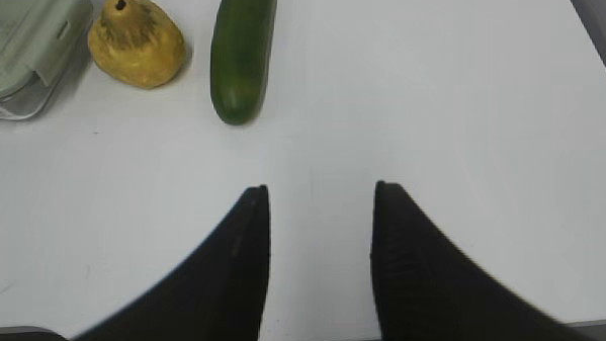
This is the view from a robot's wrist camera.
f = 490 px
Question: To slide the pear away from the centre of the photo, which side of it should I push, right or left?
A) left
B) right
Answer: B) right

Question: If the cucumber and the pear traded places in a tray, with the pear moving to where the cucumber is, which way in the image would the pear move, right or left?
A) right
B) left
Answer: A) right

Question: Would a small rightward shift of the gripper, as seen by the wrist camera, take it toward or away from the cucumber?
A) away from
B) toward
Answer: A) away from

